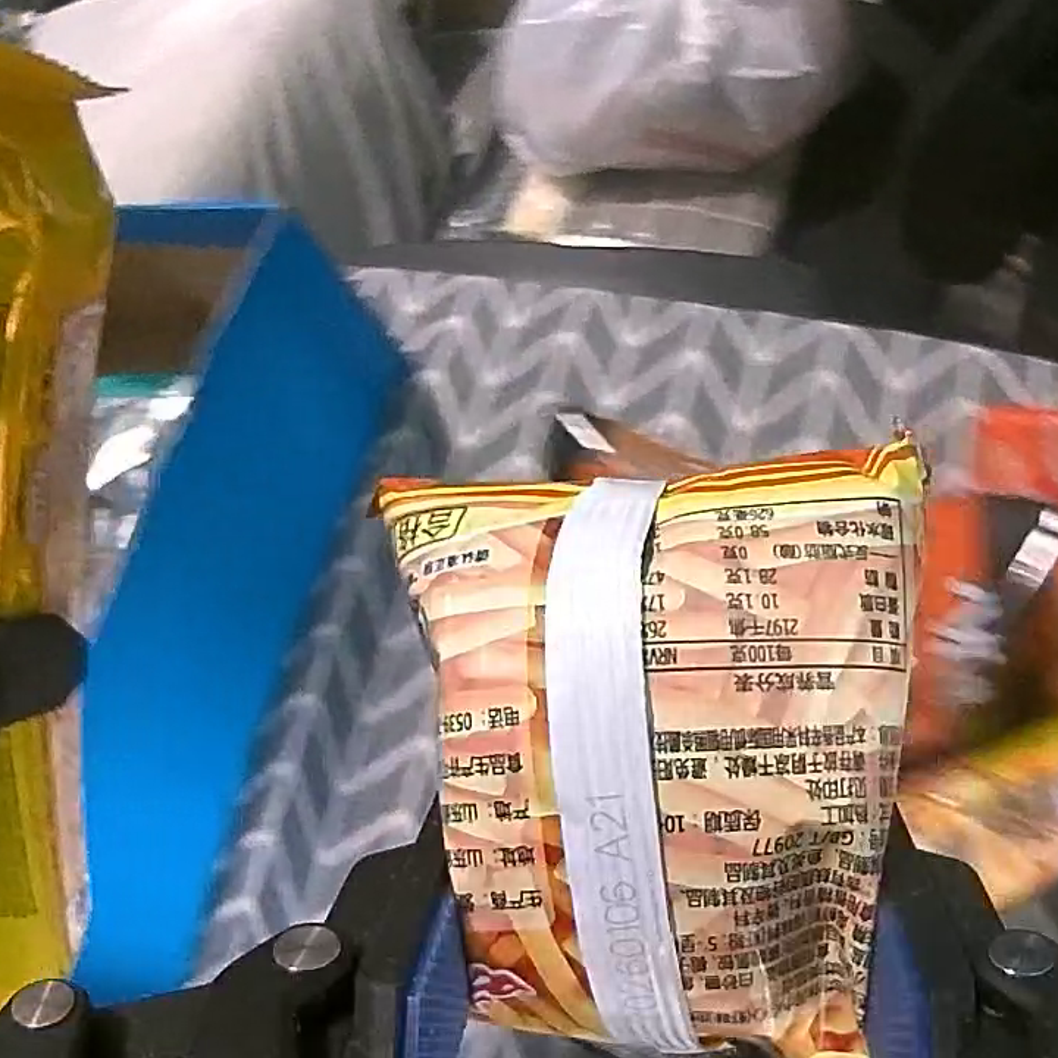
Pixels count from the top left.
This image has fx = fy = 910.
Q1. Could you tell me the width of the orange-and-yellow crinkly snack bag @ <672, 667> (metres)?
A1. 0.048

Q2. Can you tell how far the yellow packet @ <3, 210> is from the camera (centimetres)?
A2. 10.9

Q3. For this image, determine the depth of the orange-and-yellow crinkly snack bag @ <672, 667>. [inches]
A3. 3.5

